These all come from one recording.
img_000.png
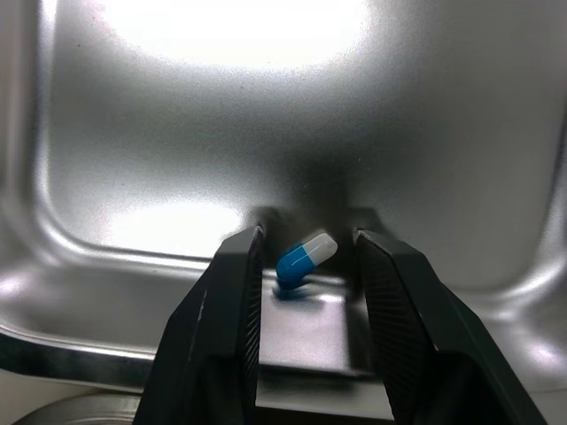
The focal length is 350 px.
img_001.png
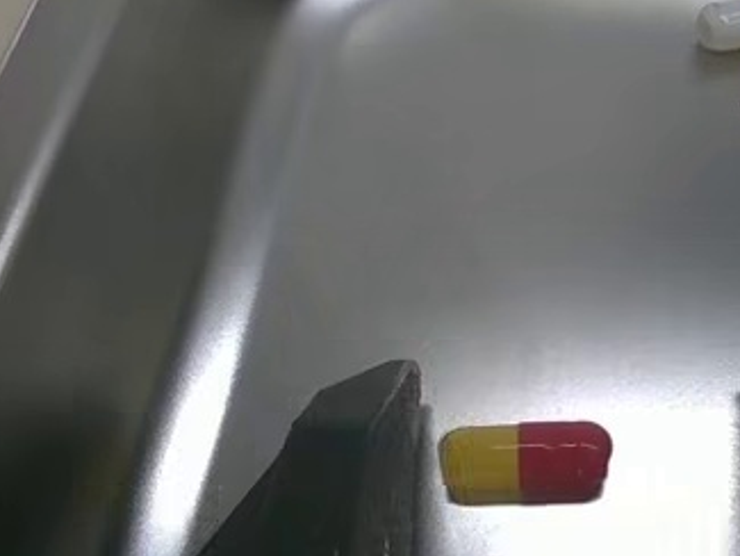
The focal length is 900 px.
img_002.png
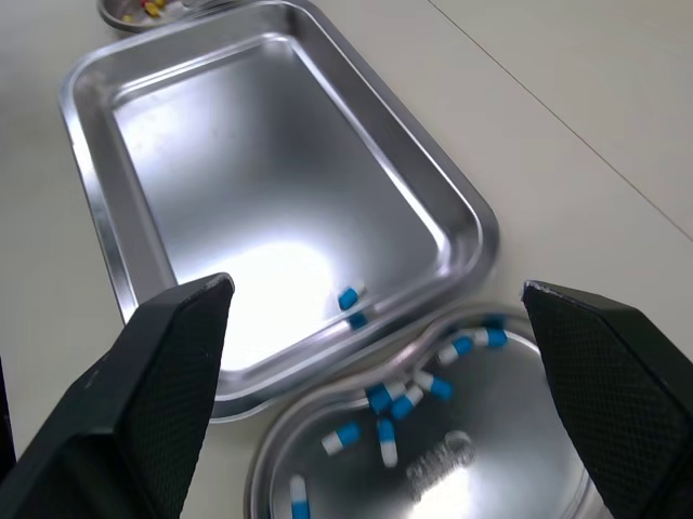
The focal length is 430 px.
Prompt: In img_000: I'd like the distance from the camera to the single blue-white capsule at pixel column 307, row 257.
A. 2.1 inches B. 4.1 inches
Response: B

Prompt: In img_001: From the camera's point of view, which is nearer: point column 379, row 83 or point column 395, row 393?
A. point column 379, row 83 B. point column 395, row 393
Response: B

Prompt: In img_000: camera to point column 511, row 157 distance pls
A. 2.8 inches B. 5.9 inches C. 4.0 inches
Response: C

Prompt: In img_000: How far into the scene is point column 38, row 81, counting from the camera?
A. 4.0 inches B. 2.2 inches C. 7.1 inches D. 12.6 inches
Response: A

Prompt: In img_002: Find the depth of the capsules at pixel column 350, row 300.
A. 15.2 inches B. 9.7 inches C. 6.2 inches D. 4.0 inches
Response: B

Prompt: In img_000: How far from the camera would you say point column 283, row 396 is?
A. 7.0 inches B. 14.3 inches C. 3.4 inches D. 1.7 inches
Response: C

